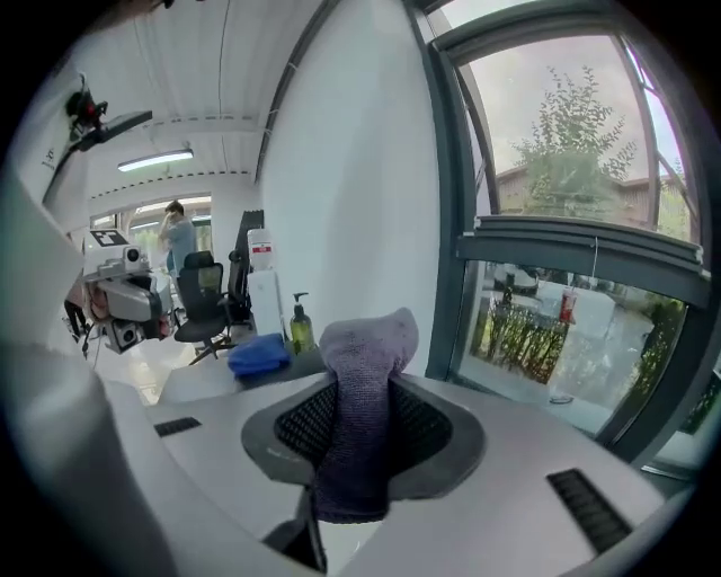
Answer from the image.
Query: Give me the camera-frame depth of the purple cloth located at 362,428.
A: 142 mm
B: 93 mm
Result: B
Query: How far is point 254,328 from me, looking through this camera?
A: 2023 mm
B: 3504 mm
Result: A
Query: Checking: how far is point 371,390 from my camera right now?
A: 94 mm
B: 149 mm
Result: A
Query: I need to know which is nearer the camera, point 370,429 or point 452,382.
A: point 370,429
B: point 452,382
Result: A
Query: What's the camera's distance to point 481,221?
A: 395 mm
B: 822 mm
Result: A
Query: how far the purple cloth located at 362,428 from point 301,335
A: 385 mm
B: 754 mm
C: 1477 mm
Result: A
